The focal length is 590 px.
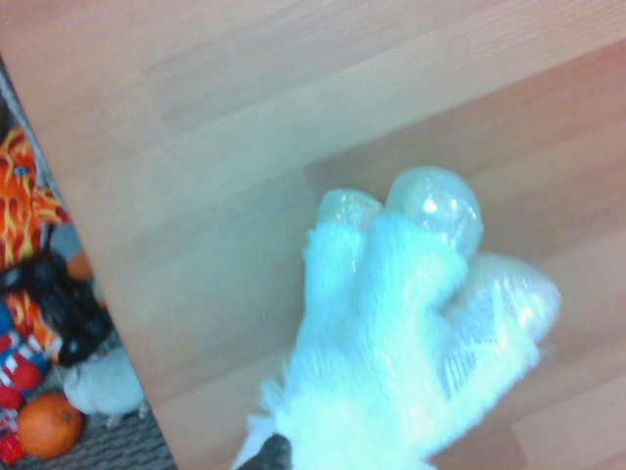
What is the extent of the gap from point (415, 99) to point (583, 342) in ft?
0.465

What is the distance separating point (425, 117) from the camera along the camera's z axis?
0.932ft

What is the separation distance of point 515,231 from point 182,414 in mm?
183

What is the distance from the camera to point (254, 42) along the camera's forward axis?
0.285 metres

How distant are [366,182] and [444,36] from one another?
0.256 feet

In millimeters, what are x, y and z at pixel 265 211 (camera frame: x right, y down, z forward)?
(-24, -9, 286)

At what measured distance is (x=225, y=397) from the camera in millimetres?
287

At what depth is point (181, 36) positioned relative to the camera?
285 mm

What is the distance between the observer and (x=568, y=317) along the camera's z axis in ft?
0.942

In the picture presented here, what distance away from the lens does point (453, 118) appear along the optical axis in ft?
0.932

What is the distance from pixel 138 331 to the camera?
0.941ft

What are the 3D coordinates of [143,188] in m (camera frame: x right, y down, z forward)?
(-0.082, -0.020, 0.286)

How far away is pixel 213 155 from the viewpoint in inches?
11.26

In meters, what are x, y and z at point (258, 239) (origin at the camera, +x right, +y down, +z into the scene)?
(-0.027, 0.005, 0.286)

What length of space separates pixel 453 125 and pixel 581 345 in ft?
0.400

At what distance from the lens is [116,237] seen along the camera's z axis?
28.7cm

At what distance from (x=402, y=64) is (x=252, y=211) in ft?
0.330

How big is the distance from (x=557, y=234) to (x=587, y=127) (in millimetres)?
52
